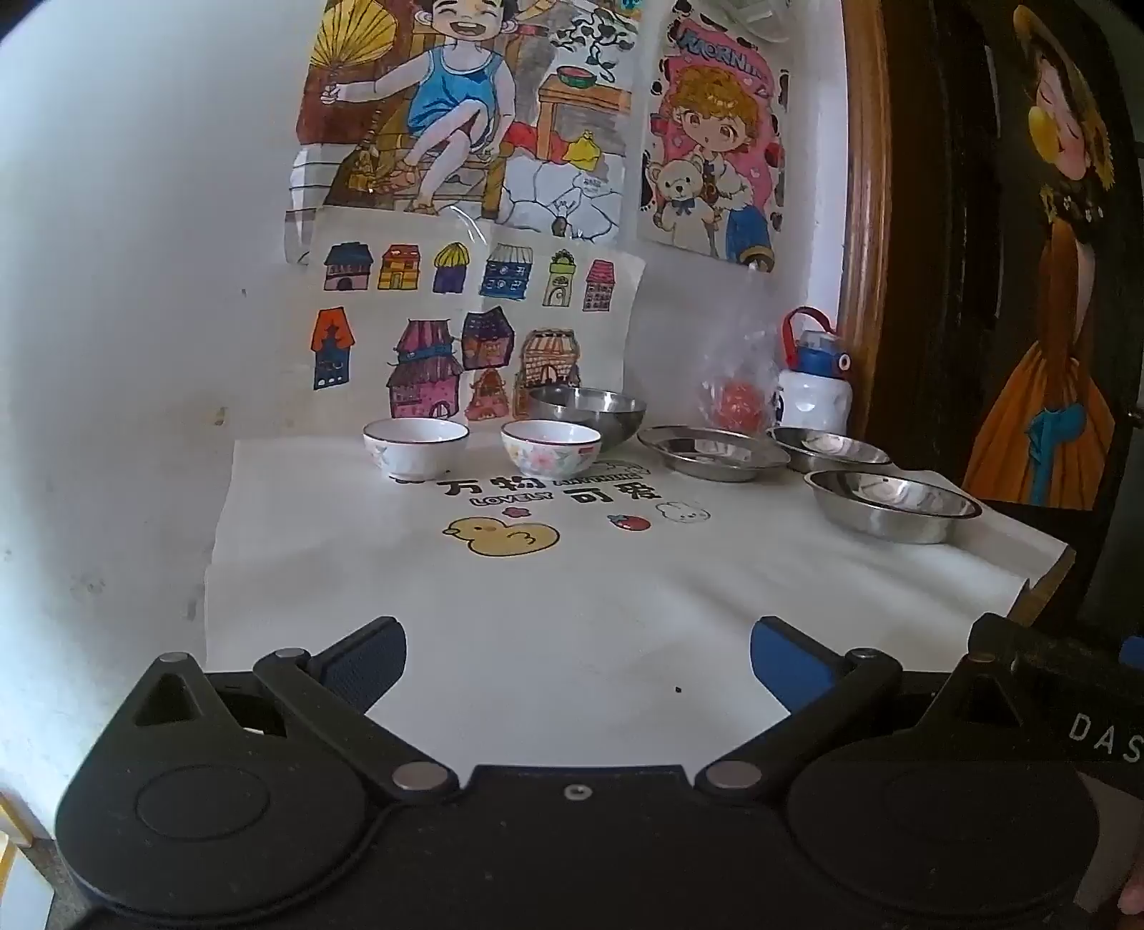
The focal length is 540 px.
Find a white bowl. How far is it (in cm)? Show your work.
Pixel: (542, 447)
Edge pixels: (504, 445), (598, 453)
Span in pixels = √((598 - 504)² + (453 - 445)²) = 94 px
Physical span ≈ 7.8 cm
Depth = focal length · physical span / span in pixels = 540 · 7.8 / 94 = 44.8 cm
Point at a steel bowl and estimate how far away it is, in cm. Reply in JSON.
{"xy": [851, 508], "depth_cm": 38.0}
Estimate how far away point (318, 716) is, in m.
0.07
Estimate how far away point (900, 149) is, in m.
0.58
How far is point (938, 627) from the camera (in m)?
0.26
